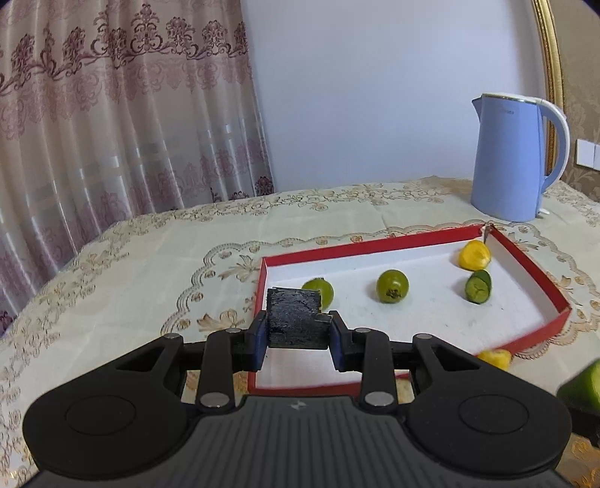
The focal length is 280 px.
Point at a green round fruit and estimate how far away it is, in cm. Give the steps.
Location: (392, 283)
Edges: (392, 269), (392, 303)
Size in the image = 303 - 269 = 34 px
Actual size ≈ 3.5 cm
Depth = focal length * actual size / size in the image = 280 * 3.5 / 34 = 28.8 cm
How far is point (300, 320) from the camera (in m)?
0.136
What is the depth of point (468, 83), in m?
0.893
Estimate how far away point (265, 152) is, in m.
1.317
